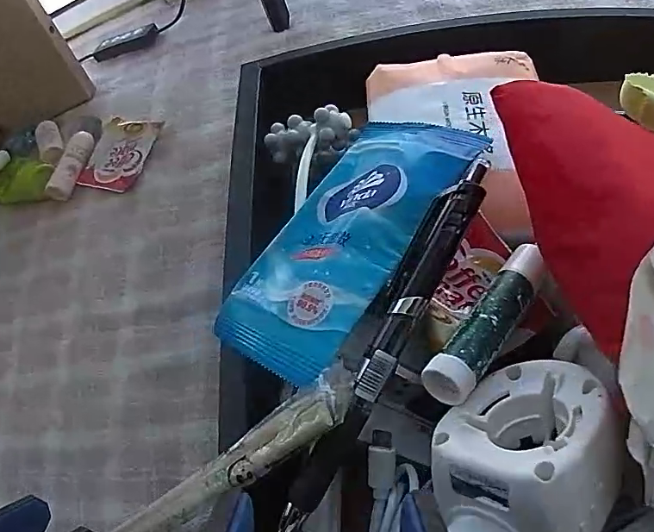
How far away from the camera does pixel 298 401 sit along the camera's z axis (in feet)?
0.522

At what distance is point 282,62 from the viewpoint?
0.898ft

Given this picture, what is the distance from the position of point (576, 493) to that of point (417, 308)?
74mm

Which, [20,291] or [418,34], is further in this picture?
[20,291]

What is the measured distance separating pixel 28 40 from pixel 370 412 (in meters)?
0.389

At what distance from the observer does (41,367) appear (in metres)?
0.284

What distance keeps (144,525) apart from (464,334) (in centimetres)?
14.1

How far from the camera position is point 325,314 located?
0.168 m

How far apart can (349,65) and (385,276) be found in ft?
0.499

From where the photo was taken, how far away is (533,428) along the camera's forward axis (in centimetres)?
14.7

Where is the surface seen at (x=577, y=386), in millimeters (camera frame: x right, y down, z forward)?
(72, 32, 137)

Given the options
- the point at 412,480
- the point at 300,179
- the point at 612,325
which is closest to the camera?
the point at 612,325

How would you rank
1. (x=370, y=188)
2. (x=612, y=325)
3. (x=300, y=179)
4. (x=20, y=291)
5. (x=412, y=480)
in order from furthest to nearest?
1. (x=20, y=291)
2. (x=300, y=179)
3. (x=370, y=188)
4. (x=412, y=480)
5. (x=612, y=325)

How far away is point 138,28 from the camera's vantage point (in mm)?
411

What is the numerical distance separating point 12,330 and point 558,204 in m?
0.323

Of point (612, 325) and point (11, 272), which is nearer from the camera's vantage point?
point (612, 325)

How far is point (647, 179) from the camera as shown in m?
0.138

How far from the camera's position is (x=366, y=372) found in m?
0.160

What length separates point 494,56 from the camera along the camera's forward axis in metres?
0.231

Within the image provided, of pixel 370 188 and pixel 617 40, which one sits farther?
pixel 617 40

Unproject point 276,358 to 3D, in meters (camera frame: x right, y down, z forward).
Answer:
(-0.017, 0.030, 0.170)

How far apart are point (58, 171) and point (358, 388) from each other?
28.6 cm

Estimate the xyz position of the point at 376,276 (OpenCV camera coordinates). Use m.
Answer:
(0.016, 0.003, 0.173)
